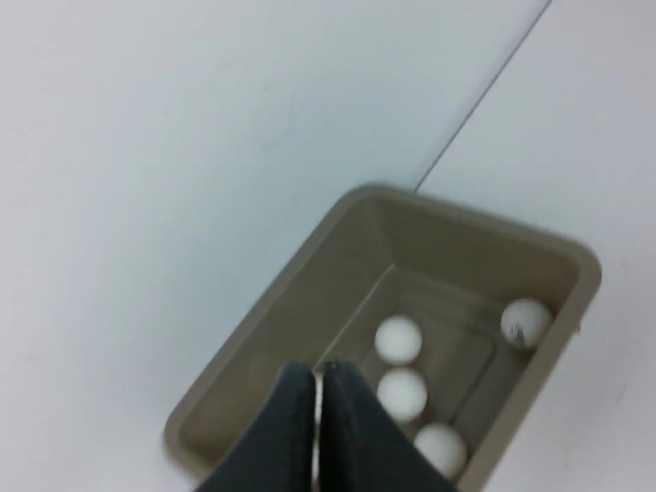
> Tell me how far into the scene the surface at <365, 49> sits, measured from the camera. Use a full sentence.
The surface at <365, 49> has a depth from the camera of 513 millimetres.
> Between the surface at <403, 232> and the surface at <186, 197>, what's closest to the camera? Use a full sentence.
Weighing the surface at <403, 232> against the surface at <186, 197> for camera distance, the nearer is the surface at <186, 197>.
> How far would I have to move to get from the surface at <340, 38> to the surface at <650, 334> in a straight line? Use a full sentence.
Measured point to point, the surface at <340, 38> and the surface at <650, 334> are 336 millimetres apart.
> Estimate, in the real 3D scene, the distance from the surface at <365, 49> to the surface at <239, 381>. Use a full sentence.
The 3D distance between the surface at <365, 49> and the surface at <239, 381> comes to 290 millimetres.
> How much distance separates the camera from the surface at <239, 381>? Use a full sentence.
The surface at <239, 381> lies at roughly 489 millimetres from the camera.
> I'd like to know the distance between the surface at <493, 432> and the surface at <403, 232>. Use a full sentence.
Measured in 3D, the distance from the surface at <493, 432> to the surface at <403, 232> is 218 millimetres.
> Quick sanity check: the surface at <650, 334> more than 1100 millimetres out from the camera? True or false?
false
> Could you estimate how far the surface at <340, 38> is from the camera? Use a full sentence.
The camera sees the surface at <340, 38> at a depth of 484 millimetres.
